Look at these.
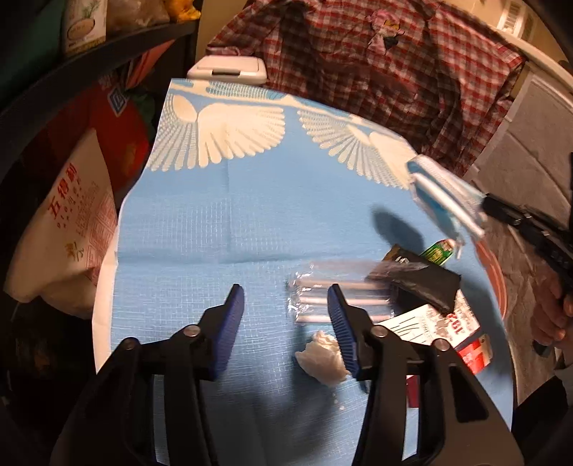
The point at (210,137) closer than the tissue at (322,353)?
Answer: no
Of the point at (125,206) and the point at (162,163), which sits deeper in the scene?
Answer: the point at (162,163)
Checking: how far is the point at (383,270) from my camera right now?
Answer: around 18.7 centimeters
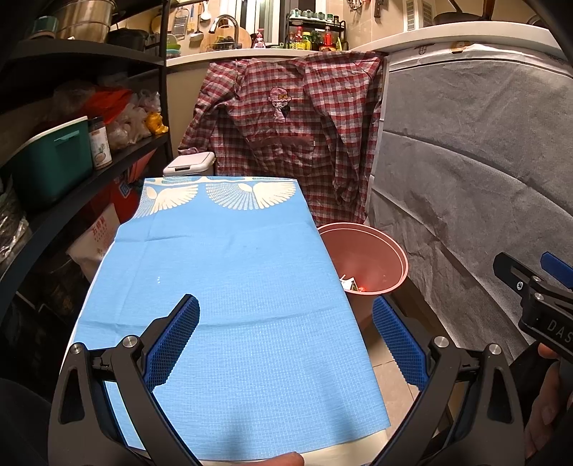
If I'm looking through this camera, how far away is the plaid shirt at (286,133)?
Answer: around 81.7 centimeters
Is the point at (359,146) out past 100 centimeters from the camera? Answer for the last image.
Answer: no
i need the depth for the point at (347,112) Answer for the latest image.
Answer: around 61.6 centimeters
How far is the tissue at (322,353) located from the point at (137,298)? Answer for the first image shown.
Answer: around 13.2 centimeters
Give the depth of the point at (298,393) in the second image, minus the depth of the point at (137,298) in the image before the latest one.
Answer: 7.6 centimeters
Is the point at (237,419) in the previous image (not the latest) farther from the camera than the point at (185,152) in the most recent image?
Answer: no
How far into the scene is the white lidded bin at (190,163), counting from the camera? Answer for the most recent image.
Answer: around 78.3 centimeters
